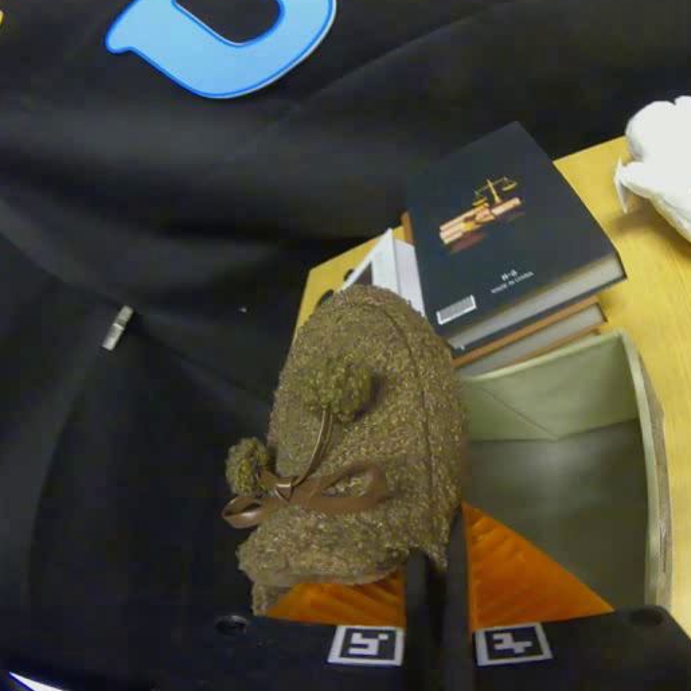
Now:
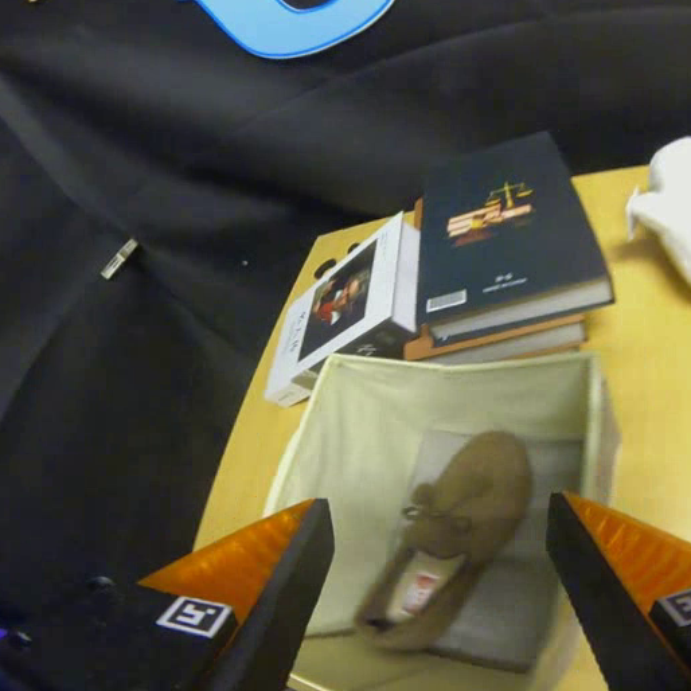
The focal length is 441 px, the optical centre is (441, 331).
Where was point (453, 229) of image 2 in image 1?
[446, 236]
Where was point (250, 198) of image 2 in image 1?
[235, 242]
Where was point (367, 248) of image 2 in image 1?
[363, 271]
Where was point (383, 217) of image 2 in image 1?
[373, 237]
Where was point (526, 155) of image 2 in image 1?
[501, 148]
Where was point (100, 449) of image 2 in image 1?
[141, 516]
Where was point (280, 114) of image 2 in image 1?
[245, 154]
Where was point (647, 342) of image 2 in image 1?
[665, 311]
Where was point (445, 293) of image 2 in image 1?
[453, 302]
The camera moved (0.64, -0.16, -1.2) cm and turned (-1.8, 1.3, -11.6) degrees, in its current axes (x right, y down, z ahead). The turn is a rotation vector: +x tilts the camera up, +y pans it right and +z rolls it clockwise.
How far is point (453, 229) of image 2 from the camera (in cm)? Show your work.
Same point in image 1: (446, 236)
Lens distortion: too large to triangulate
Estimated depth ≈ 43.9 cm
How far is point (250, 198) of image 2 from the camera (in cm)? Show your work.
Same point in image 1: (235, 242)
Lens distortion: too large to triangulate
Estimated depth ≈ 79.7 cm
